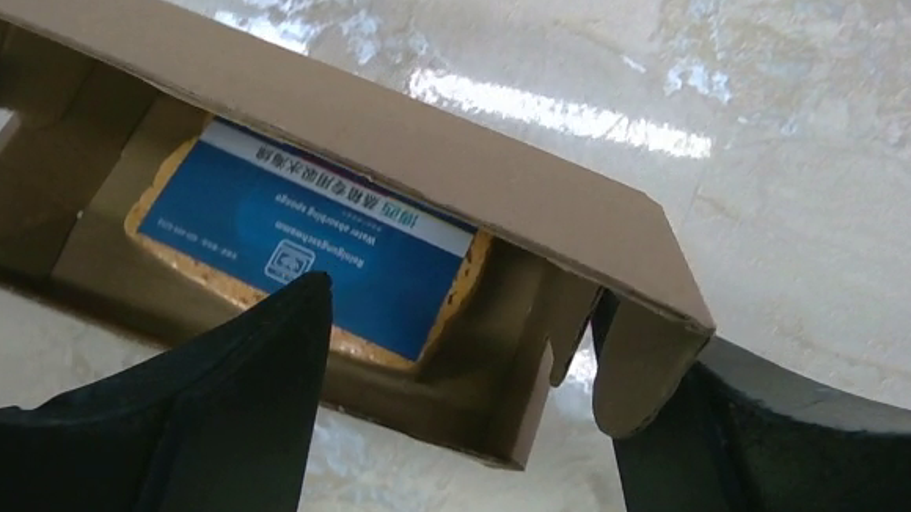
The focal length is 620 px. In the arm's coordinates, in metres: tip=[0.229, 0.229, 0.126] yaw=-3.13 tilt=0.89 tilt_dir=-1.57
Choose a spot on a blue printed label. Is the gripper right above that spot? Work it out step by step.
Blue printed label: at (255, 208)
Where the gripper would land: (459, 266)
Offset right in the picture: about -0.069 m
Offset up in the picture: about 0.019 m
Picture right, in the arm's axes = (cos(yaw), sin(yaw)) = (cos(-3.13), sin(-3.13)) = (-1.000, -0.012)
Picture up, in the arm's axes = (-sin(yaw), cos(yaw)) = (0.012, -1.000)
Move = offset right * picture right + offset up * picture up = -0.069 * (-1.000, -0.012) + 0.019 * (0.012, -1.000) = (0.069, -0.018) m
Goal = tip + move = (0.229, 0.229) + (0.069, -0.018) = (0.298, 0.211) m
Length of the move = sqrt(0.069^2 + (-0.018)^2) = 0.071 m
Lined up (within 0.02 m)? 0.071 >= 0.02, so no
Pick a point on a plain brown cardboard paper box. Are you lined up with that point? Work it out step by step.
Plain brown cardboard paper box: at (18, 244)
Where the gripper would land: (459, 266)
Offset right in the picture: about -0.147 m
Offset up in the picture: about 0.007 m
Picture right, in the arm's axes = (cos(yaw), sin(yaw)) = (cos(-3.13), sin(-3.13)) = (-1.000, -0.012)
Picture up, in the arm's axes = (-sin(yaw), cos(yaw)) = (0.012, -1.000)
Move = offset right * picture right + offset up * picture up = -0.147 * (-1.000, -0.012) + 0.007 * (0.012, -1.000) = (0.147, -0.005) m
Goal = tip + move = (0.229, 0.229) + (0.147, -0.005) = (0.376, 0.224) m
Length of the move = sqrt(0.147^2 + (-0.005)^2) = 0.147 m
Lined up (within 0.02 m)? 0.147 >= 0.02, so no
